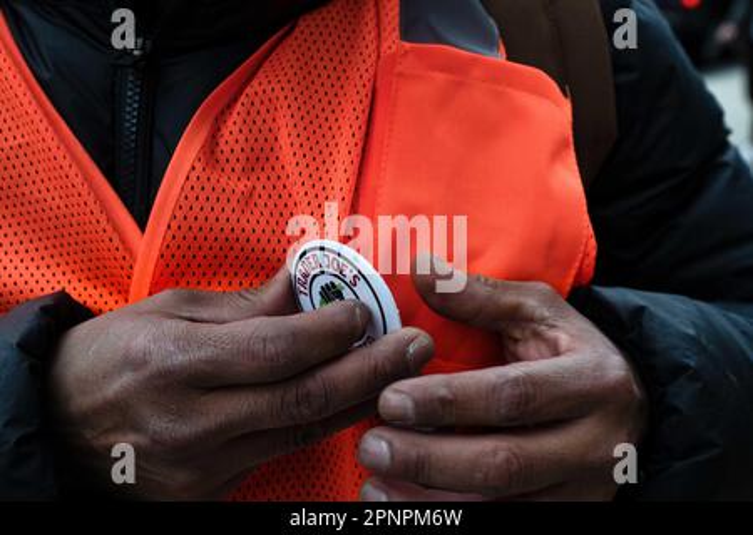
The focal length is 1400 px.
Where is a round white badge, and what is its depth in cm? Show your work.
Position in the image: (343, 285)
Edge pixels: (297, 254), (400, 323)
Apparent size = sqrt((400 - 297)**2 + (323 - 254)**2) = 124 px
Physical size ~ 5.3 cm
Depth = focal length * physical size / apparent size = 1400 * 5.3 / 124 = 59.8 cm
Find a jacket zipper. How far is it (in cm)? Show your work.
Position in the image: (134, 131)
Edge pixels: (136, 221), (139, 40)
Apparent size = sqrt((139 - 136)**2 + (221 - 40)**2) = 181 px
Physical size ~ 8.2 cm
Depth = focal length * physical size / apparent size = 1400 * 8.2 / 181 = 63.4 cm
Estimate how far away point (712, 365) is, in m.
0.652
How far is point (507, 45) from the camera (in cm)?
65.8
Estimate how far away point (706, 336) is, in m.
0.661
